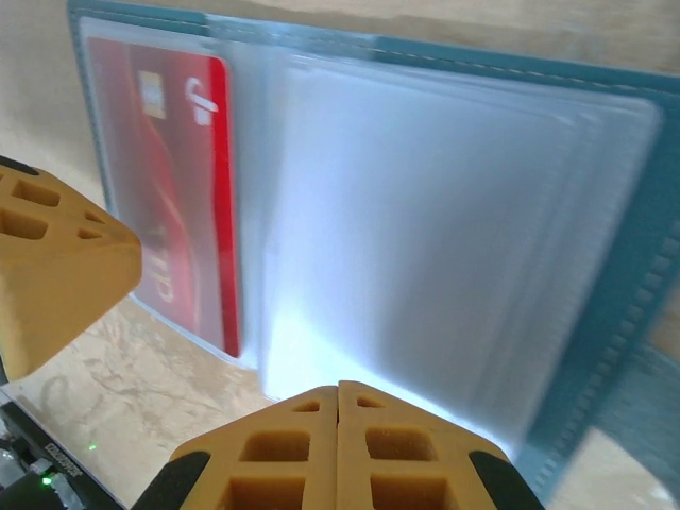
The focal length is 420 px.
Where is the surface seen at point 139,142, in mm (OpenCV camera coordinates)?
(-61, -34, 129)

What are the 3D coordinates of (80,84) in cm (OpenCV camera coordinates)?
(-8.7, -5.6, 14.0)

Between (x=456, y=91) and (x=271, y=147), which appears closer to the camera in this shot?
(x=456, y=91)

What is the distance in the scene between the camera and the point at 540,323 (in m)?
0.083

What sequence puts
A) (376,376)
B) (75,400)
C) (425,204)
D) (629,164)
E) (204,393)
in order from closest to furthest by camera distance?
(629,164), (425,204), (376,376), (204,393), (75,400)

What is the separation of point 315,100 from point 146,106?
0.197ft

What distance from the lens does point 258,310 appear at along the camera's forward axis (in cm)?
12.8

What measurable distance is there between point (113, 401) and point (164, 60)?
0.199 meters

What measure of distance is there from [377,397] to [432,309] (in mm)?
24

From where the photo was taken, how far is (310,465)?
60 mm

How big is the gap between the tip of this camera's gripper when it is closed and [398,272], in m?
0.032

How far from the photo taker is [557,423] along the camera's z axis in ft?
0.288

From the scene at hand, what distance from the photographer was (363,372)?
11.3 centimetres

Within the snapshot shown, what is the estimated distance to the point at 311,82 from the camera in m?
0.091

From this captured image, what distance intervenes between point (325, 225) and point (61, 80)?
0.382ft

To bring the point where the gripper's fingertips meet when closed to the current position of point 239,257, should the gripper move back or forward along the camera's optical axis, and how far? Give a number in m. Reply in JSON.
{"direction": "forward", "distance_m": 0.029}

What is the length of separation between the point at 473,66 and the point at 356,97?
0.024m

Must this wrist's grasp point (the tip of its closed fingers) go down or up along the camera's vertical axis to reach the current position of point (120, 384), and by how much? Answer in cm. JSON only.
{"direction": "down", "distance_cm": 3.5}

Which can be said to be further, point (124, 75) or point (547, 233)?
point (124, 75)

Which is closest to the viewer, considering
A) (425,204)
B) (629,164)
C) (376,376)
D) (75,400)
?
(629,164)

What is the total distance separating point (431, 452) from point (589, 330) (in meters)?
0.038

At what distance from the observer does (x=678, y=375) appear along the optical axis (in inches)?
2.85

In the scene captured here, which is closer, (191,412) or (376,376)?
(376,376)

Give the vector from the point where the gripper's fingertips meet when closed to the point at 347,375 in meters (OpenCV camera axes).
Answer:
(0.002, 0.001, 0.023)

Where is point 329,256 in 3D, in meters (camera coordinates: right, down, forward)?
(-0.002, 0.001, 0.104)

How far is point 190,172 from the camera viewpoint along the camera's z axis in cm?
12.0

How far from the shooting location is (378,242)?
96mm
